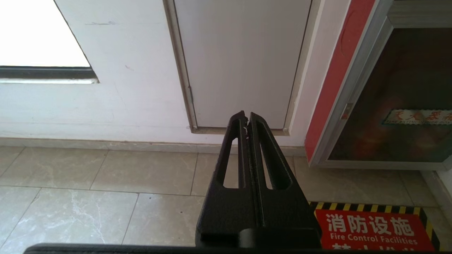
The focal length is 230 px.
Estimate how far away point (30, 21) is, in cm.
97.6
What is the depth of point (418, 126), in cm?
94.8
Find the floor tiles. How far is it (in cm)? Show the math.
Pixel: (106, 197)
Edge pixels: (18, 222), (132, 211)
Size in the image = sqrt((132 - 18)**2 + (222 - 211)**2) = 115 px
Real size ~ 60.1 cm
Distance from the camera = focal length * real size / size in the image = 230 * 60.1 / 115 = 120.2 cm
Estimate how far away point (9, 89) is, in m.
1.19
